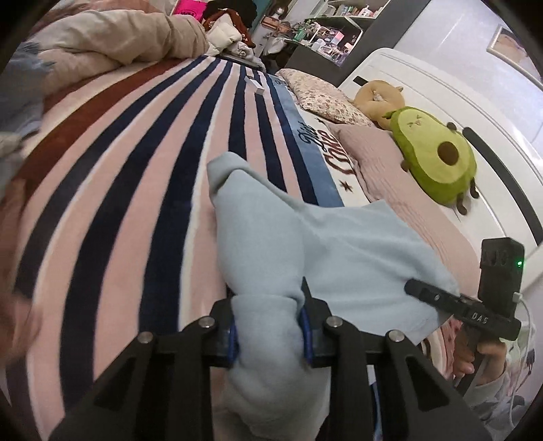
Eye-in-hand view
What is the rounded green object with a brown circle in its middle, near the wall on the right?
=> It is a plush toy shaped like an avocado.
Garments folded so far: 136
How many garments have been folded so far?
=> So far, 136 garments have been folded.
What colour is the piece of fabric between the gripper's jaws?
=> The fabric is a light greyish blue.
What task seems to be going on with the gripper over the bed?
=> The gripper seems to be handling a piece of cloth or clothing on the bed, perhaps to fold it or tidy it away.
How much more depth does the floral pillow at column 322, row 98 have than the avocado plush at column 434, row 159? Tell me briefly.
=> The gap is 23.0 centimeters.
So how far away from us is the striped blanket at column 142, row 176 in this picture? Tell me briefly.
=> Its depth is about 20.7 centimeters.
